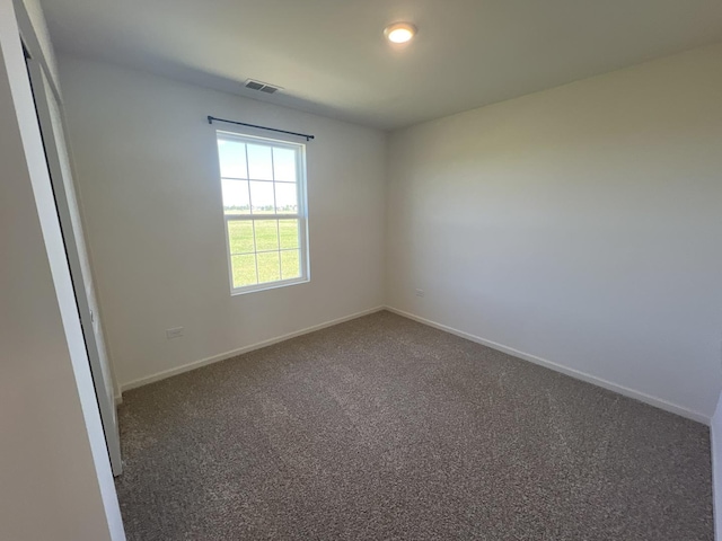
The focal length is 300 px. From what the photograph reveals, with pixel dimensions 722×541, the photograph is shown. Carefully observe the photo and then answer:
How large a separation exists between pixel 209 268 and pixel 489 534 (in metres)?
2.70

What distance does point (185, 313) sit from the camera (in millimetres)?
2645

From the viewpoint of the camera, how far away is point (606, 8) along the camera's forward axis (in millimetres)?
1502

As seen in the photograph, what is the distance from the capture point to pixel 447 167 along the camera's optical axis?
3.34 m

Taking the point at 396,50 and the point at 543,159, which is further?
the point at 543,159

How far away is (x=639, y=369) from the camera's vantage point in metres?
2.31

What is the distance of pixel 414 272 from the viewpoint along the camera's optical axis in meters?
3.90

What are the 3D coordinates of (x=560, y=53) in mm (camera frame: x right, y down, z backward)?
(1300, -1418, -1932)

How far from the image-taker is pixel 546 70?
2170 millimetres

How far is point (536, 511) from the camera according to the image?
1.46 m

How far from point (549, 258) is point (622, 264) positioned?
1.65 feet

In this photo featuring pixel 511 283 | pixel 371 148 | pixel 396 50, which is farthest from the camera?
pixel 371 148

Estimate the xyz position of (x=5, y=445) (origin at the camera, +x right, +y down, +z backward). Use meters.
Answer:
(-0.81, 0.40, -0.68)

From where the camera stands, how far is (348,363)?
9.39 feet

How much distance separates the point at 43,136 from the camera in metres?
1.28

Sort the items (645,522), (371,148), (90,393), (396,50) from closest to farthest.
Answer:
(90,393) → (645,522) → (396,50) → (371,148)

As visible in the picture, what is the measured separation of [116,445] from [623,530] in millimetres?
2601

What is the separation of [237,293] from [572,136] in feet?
10.8

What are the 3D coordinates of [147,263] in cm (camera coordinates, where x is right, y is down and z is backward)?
(-173, -6, -240)

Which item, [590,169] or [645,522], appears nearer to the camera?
[645,522]

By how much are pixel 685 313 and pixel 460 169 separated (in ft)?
7.13

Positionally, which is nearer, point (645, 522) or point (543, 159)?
point (645, 522)

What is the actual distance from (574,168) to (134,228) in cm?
359
